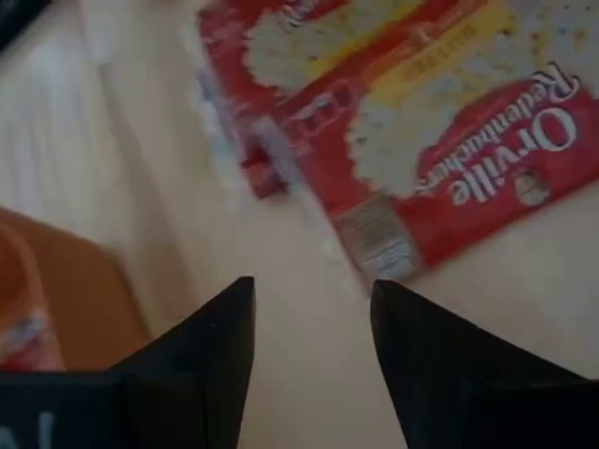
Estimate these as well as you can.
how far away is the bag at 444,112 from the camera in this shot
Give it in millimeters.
191
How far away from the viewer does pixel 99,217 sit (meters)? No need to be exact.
0.29
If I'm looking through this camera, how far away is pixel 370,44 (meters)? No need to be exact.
0.20
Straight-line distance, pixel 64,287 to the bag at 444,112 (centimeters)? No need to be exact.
21
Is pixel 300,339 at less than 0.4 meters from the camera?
yep
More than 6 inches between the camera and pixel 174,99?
yep
